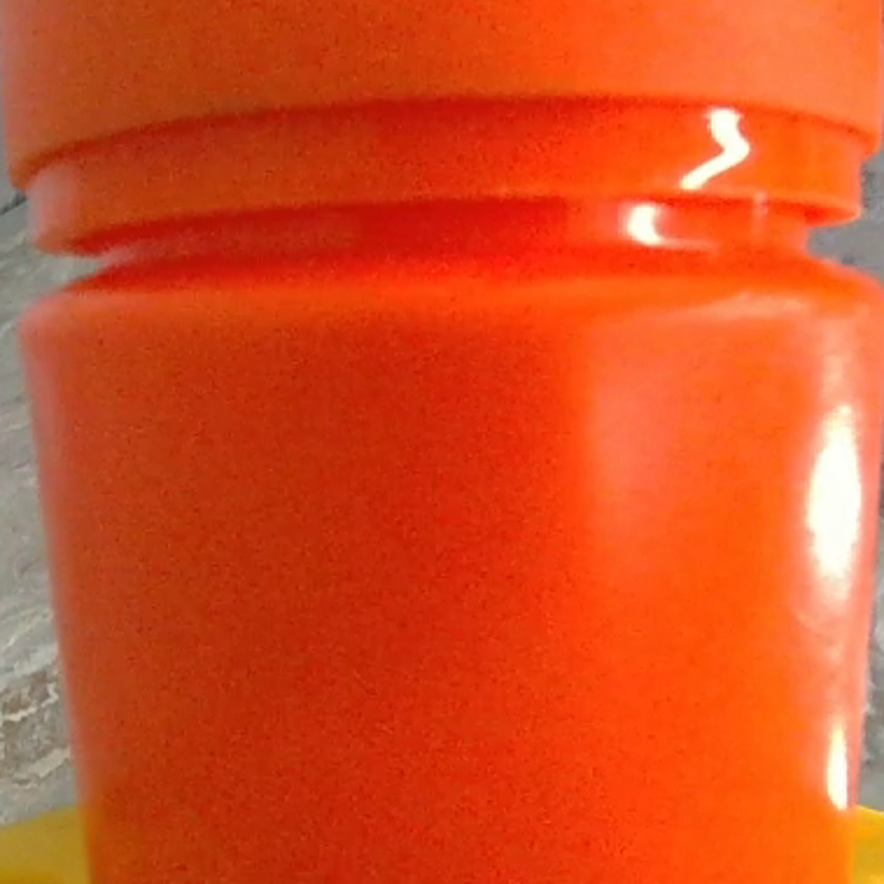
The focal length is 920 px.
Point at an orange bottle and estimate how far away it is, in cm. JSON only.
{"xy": [458, 395], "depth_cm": 4.4}
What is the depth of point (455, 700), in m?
0.047
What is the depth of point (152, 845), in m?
0.054
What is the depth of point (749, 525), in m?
0.048
